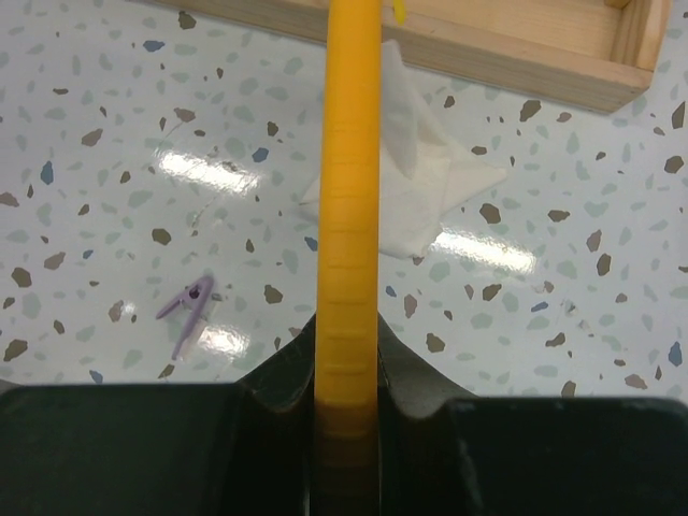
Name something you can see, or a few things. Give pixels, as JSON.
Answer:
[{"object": "hanger", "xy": [349, 215]}]

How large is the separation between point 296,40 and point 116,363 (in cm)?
34.1

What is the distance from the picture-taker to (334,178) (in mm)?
73

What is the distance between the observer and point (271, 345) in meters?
0.383

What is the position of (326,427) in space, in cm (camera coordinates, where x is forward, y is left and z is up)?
(7.4, 0.5, -2.8)

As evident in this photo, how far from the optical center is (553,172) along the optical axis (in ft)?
1.258

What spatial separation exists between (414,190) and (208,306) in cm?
21.3

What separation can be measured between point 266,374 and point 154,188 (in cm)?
35.7

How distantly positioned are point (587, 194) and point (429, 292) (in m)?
0.171

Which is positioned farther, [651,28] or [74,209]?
[74,209]

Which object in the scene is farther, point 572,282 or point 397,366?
point 572,282

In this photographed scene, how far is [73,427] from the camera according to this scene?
34mm

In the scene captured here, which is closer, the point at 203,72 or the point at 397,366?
the point at 397,366

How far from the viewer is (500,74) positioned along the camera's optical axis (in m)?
0.364

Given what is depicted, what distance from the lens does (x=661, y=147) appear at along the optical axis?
38.3 cm

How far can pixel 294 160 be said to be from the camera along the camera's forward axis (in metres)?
0.387

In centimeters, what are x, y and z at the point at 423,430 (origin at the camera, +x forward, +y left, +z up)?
(4.2, -0.7, -1.7)

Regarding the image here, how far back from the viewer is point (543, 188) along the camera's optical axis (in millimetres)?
383
